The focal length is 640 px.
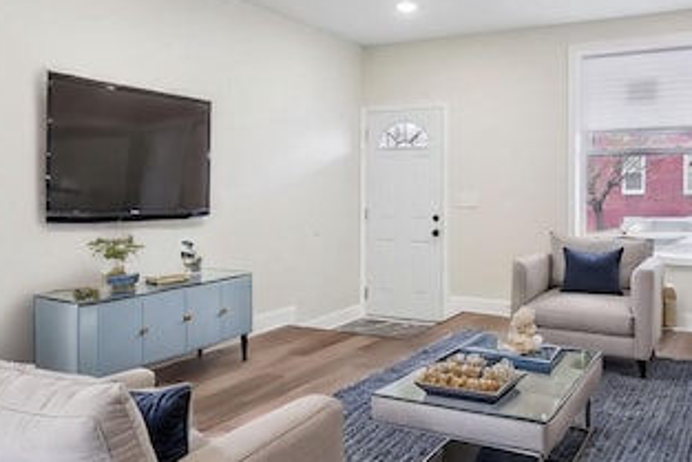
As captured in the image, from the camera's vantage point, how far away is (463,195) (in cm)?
615

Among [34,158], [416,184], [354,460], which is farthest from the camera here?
[416,184]

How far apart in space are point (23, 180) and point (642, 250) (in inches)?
162

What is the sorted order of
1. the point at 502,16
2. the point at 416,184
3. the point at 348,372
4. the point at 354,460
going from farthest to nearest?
the point at 416,184 > the point at 502,16 > the point at 348,372 > the point at 354,460

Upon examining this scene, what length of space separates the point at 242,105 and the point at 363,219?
1997 mm

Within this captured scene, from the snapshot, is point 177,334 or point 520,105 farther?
point 520,105

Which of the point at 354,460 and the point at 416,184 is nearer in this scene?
the point at 354,460

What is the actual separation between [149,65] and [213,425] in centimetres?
241

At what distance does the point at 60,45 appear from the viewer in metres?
3.85

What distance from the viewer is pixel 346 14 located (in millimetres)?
5401

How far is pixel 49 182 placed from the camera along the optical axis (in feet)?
12.4

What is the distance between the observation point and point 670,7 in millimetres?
4995

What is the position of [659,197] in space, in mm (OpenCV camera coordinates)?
(2740, -293, 5337)

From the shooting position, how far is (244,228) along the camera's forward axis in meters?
5.19

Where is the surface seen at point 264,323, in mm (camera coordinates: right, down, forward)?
(-654, 749, 5412)

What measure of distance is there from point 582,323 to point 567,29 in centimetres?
286

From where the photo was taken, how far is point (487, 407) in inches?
102

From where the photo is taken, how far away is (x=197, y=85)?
4737 millimetres

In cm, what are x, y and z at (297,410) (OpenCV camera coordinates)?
(-12, 46, 171)

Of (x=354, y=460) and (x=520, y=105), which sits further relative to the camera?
(x=520, y=105)

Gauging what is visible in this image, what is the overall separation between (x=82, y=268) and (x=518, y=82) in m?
4.02

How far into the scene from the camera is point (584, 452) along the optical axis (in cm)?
297

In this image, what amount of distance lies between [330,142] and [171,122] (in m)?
1.99
